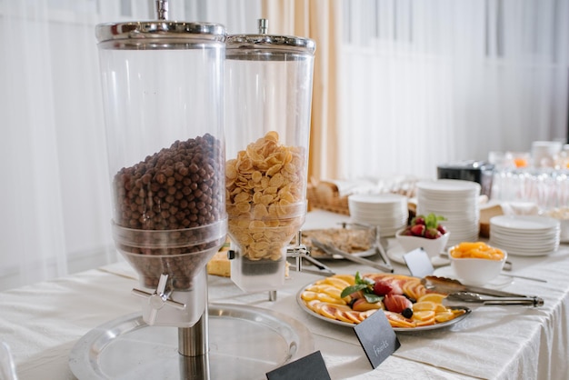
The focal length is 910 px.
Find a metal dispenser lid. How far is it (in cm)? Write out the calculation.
Location: (157, 35)
Edges: (95, 35), (225, 33)
Size in the image = √((225 - 95)² + (35 - 33)²) = 130 px
Real size ≈ 18.6 cm
Distance from the camera = focal length · real size / size in the image = 910 · 18.6 / 130 = 130.2 cm
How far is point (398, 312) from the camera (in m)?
1.713
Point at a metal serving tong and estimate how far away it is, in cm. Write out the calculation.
Location: (475, 294)
Edges: (421, 282), (543, 305)
Size in the image = √((543 - 421)² + (305 - 282)²) = 124 px
Real size ≈ 24.2 cm
Distance from the camera = focal length · real size / size in the image = 910 · 24.2 / 124 = 177.6 cm
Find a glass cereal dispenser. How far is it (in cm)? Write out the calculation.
Location: (166, 158)
Edges: (161, 19), (174, 325)
Size in the image = √((174 - 161)² + (325 - 19)²) = 306 px
Real size ≈ 44.9 cm
Distance from the camera = focal length · real size / size in the image = 910 · 44.9 / 306 = 133.5 cm
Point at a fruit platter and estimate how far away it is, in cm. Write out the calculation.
Location: (376, 297)
Edges: (298, 294), (469, 310)
Size in the image = √((469 - 298)² + (310 - 294)²) = 172 px
Real size ≈ 32.9 cm
Distance from the camera = focal length · real size / size in the image = 910 · 32.9 / 172 = 174.1 cm
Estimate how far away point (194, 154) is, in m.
1.339
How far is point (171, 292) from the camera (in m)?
1.358
